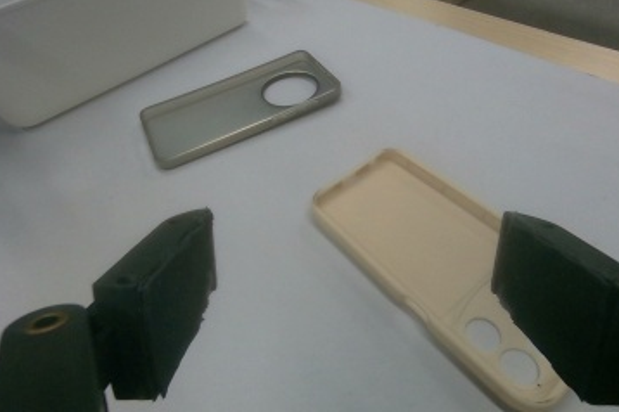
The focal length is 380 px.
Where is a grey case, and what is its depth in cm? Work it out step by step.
Location: (229, 104)
Edges: (149, 141), (331, 73)
Span in the image = √((331 - 149)² + (141 - 73)²) = 194 px
True span ≈ 17.1 cm
Distance from the camera = focal length × true span / span in the image = 380 × 17.1 / 194 = 33.5 cm
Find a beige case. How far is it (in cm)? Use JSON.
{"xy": [412, 231], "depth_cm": 23.6}
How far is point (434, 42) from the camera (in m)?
0.378
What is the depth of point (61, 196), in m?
0.279
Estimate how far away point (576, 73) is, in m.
0.328
